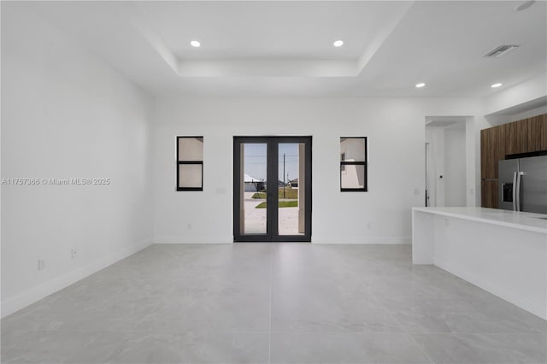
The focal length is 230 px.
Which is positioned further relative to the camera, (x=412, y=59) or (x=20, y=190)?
(x=412, y=59)

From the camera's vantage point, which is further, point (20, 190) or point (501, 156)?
point (501, 156)

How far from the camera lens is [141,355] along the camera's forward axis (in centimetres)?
158

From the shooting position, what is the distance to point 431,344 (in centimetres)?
170

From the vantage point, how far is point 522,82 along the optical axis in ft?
13.4

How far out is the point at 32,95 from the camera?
7.69 feet

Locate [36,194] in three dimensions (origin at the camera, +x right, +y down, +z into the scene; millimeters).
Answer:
(-2446, 128, 2389)

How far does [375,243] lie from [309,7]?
4206mm

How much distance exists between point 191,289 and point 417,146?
4904 millimetres

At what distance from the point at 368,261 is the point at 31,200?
430 centimetres

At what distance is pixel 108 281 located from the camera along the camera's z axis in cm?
285

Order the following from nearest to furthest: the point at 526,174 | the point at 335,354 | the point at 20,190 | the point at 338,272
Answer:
the point at 335,354, the point at 20,190, the point at 338,272, the point at 526,174

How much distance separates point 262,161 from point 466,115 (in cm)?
434

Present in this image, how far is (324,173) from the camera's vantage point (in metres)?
4.80

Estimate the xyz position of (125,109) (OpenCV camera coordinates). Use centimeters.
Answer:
(-247, -120, 385)

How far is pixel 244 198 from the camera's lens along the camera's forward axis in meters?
4.91

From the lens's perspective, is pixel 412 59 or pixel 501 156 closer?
pixel 412 59

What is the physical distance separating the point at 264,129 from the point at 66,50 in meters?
3.09

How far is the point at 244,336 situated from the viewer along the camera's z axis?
179cm

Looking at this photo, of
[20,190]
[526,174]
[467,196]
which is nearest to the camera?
[20,190]

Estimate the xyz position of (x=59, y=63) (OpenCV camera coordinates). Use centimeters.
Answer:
(-245, -135, 265)

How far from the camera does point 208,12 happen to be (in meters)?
2.74

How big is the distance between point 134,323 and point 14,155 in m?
1.94
